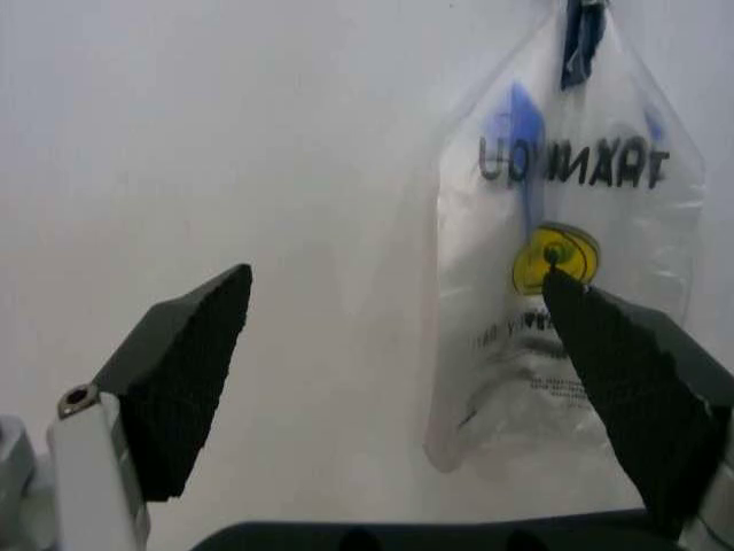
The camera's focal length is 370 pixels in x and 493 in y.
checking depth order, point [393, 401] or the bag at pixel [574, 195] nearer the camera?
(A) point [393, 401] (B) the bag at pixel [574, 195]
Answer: B
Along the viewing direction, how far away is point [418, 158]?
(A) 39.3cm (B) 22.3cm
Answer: A
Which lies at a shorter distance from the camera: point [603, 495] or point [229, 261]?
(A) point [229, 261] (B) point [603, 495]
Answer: A
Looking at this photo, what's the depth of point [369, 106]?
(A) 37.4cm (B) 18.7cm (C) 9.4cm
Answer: A
